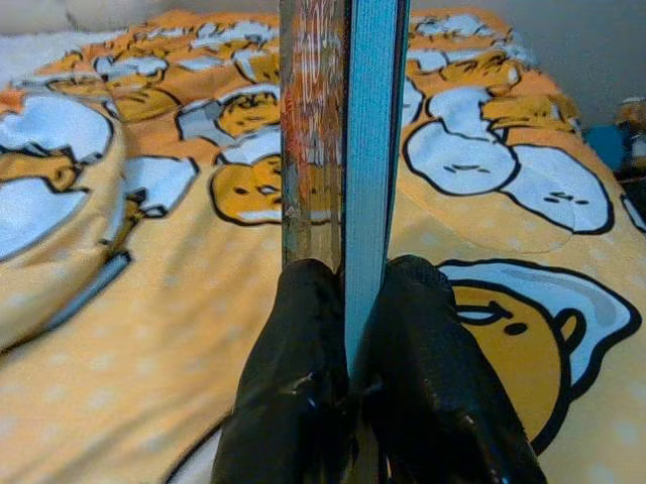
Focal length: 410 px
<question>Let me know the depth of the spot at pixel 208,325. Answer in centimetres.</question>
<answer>Depth: 25.2 centimetres.</answer>
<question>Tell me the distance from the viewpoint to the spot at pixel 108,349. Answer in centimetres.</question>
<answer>Roughly 24.6 centimetres from the viewpoint.</answer>
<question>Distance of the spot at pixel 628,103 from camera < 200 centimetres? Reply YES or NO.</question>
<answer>YES</answer>
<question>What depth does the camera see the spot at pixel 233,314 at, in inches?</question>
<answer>It's roughly 10.1 inches from the lens.</answer>
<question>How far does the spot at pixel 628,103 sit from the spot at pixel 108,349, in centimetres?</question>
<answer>It comes to 126.0 centimetres.</answer>
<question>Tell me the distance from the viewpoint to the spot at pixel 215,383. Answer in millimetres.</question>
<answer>Approximately 220 millimetres.</answer>
